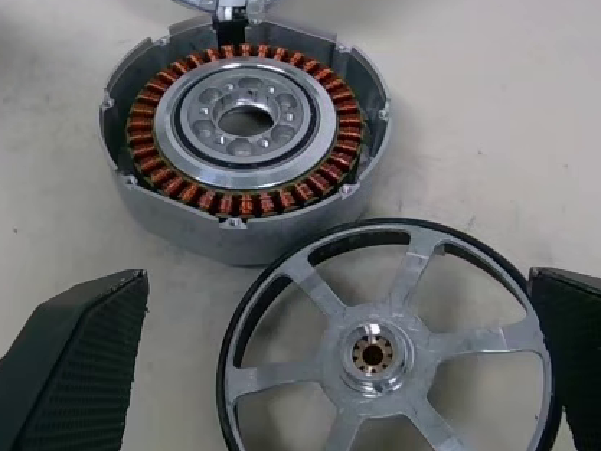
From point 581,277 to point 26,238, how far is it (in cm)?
16.1

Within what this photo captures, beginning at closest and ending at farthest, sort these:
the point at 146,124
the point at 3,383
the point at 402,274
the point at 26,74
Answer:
the point at 3,383 → the point at 402,274 → the point at 146,124 → the point at 26,74

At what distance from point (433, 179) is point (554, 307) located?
0.110 m

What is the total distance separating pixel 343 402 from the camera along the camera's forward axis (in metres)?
0.138

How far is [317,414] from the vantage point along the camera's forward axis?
15.5 cm

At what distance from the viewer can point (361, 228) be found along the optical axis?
0.551ft

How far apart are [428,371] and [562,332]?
0.160 ft

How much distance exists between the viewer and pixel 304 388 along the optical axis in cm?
15.9

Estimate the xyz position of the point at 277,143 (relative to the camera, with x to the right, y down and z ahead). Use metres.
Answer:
(-0.007, -0.026, 0.179)

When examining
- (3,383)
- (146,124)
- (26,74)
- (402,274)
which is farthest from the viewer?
(26,74)

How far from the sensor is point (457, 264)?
0.602 feet

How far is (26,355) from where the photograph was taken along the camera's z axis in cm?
6.6

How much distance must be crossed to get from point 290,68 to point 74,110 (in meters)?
0.085

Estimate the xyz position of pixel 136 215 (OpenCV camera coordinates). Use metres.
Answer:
(-0.052, -0.003, 0.179)

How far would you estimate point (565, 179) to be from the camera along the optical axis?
0.662ft

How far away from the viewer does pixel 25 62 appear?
0.739 ft

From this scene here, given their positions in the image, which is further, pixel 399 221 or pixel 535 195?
pixel 535 195

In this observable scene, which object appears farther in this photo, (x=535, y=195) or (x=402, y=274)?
(x=535, y=195)

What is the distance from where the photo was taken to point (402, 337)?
0.465 feet

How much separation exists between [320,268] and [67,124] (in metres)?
0.111

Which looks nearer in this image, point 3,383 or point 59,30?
point 3,383

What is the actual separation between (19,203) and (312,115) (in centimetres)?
10.4

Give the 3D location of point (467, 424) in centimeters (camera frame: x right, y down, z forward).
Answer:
(4.6, 5.4, 15.8)
